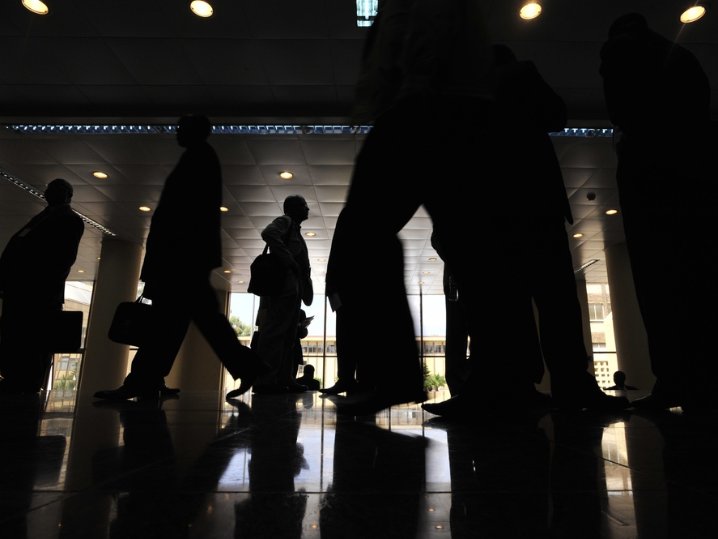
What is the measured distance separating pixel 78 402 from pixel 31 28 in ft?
12.9

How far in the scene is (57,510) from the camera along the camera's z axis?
43 cm

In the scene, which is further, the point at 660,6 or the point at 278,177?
the point at 278,177

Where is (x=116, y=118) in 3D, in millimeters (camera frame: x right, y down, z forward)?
(-2787, -1732, 5525)

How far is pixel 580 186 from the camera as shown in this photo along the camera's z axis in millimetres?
7306

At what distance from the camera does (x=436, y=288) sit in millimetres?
14962

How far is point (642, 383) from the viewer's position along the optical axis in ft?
30.8

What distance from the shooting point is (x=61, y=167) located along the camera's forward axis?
22.8ft

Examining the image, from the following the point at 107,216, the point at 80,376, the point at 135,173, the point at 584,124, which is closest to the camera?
the point at 584,124

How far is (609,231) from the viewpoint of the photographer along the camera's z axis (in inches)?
369

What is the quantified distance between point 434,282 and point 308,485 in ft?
45.5

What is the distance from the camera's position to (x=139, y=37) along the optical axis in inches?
172

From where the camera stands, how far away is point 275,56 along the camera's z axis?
4.59m

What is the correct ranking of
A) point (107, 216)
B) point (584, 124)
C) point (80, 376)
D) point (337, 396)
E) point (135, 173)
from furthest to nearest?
point (80, 376) > point (107, 216) > point (135, 173) > point (584, 124) > point (337, 396)

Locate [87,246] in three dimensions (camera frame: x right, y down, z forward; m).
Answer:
(-6.16, -0.51, 10.92)

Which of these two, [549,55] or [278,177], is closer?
[549,55]

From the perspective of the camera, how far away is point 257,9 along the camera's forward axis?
13.3 ft

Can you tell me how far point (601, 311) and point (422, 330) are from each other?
5985 millimetres

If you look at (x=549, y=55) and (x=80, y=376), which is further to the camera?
(x=80, y=376)

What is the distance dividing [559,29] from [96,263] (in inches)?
482

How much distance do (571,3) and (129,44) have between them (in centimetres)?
394

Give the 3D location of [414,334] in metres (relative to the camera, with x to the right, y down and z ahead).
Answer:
(0.15, 0.17, 1.25)

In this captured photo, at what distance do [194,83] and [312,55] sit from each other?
1360mm
